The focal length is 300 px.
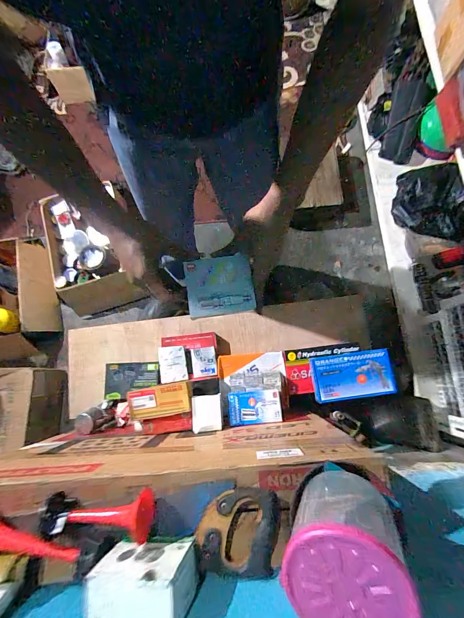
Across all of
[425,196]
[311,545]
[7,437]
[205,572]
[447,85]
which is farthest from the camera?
[425,196]

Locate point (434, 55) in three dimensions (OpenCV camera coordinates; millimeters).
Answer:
(576, -723, 840)

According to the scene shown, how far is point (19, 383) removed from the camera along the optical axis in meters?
1.104

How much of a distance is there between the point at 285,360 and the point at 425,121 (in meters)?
1.087

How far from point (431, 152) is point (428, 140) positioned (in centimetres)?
5.2

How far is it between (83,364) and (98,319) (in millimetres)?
277

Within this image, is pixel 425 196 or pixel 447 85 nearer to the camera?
pixel 447 85

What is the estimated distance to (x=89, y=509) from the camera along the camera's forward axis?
450mm

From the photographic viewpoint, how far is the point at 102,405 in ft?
3.121

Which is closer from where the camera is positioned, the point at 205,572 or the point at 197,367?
the point at 205,572

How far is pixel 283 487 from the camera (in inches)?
18.01

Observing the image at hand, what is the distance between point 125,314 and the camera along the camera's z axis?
1.242 meters

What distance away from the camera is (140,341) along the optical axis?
1.064 meters

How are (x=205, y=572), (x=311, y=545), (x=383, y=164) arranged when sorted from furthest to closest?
(x=383, y=164)
(x=205, y=572)
(x=311, y=545)

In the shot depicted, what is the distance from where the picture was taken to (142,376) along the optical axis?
100.5cm

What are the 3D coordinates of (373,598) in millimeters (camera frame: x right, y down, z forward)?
(137, 280, 286)

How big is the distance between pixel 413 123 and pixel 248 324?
103.6 cm

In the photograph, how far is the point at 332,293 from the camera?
1.299 m

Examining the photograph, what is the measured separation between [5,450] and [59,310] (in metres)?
0.573

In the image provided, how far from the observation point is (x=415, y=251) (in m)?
1.118

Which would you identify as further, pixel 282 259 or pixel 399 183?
pixel 282 259

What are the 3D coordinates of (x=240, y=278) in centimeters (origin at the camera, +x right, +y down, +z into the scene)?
(1.3, -4.7, 45.9)

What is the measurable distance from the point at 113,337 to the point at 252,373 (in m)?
0.525
